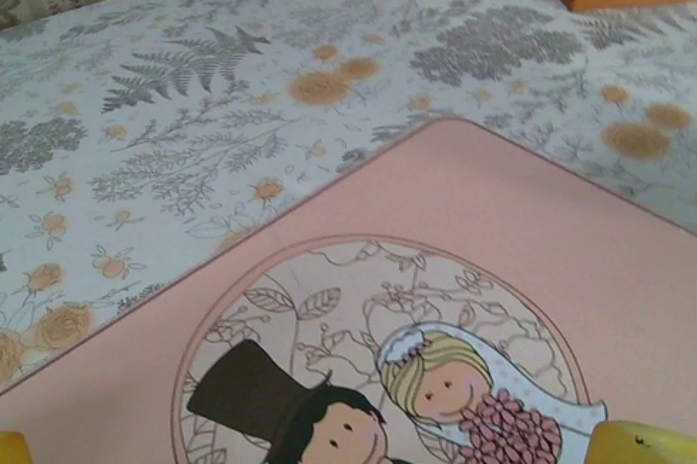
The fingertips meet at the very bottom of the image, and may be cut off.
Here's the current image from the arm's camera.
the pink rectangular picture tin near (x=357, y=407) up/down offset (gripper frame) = down: 1.4 in
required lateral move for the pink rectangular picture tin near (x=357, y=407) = right
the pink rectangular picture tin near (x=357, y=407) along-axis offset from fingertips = 2.0 in
